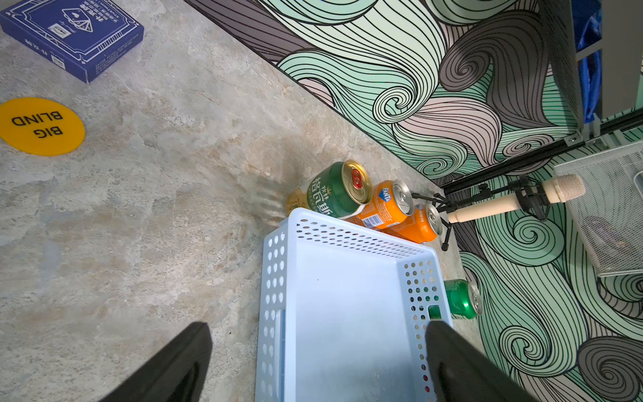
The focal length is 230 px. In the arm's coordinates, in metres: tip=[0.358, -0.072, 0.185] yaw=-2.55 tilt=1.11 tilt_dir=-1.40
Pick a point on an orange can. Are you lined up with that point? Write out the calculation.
Orange can: at (386, 206)
Where the gripper would land if lowered straight down: (200, 332)
Offset right in the picture ≈ 0.191 m
Offset up in the picture ≈ 0.149 m
Picture right, in the arm's axes = (cos(yaw), sin(yaw)) = (cos(-2.55), sin(-2.55)) = (-0.830, -0.558)
Picture up, in the arm's axes = (-sin(yaw), cos(yaw)) = (0.558, -0.830)
Move = offset right × picture right + offset up × picture up = 0.191 × (-0.830, -0.558) + 0.149 × (0.558, -0.830) = (-0.075, -0.230) m
Target = tip + move = (0.358, -0.072) + (-0.075, -0.230) = (0.283, -0.302) m
Length of the move = √((-0.075)² + (-0.230)²) = 0.242 m
Lined up (within 0.02 m)? 0.242 ≥ 0.02, so no
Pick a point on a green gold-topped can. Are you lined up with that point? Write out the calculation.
Green gold-topped can: at (334, 195)
Where the gripper would land if lowered straight down: (200, 332)
Offset right in the picture ≈ 0.092 m
Offset up in the picture ≈ 0.131 m
Picture right, in the arm's axes = (cos(yaw), sin(yaw)) = (cos(-2.55), sin(-2.55)) = (-0.830, -0.558)
Picture up, in the arm's axes = (-sin(yaw), cos(yaw)) = (0.558, -0.830)
Move = offset right × picture right + offset up × picture up = 0.092 × (-0.830, -0.558) + 0.131 × (0.558, -0.830) = (-0.003, -0.160) m
Target = tip + move = (0.358, -0.072) + (-0.003, -0.160) = (0.355, -0.232) m
Length of the move = √((-0.003)² + (-0.160)²) = 0.160 m
Lined up (within 0.02 m)? 0.160 ≥ 0.02, so no
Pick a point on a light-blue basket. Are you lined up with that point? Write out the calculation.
Light-blue basket: at (348, 233)
Where the gripper would land if lowered straight down: (200, 332)
Offset right in the picture ≈ 0.148 m
Offset up in the picture ≈ 0.110 m
Picture right, in the arm's axes = (cos(yaw), sin(yaw)) = (cos(-2.55), sin(-2.55)) = (-0.830, -0.558)
Picture up, in the arm's axes = (-sin(yaw), cos(yaw)) = (0.558, -0.830)
Move = offset right × picture right + offset up × picture up = 0.148 × (-0.830, -0.558) + 0.110 × (0.558, -0.830) = (-0.061, -0.174) m
Target = tip + move = (0.358, -0.072) + (-0.061, -0.174) = (0.297, -0.246) m
Length of the move = √((-0.061)² + (-0.174)²) = 0.184 m
Lined up (within 0.02 m)? 0.184 ≥ 0.02, so no
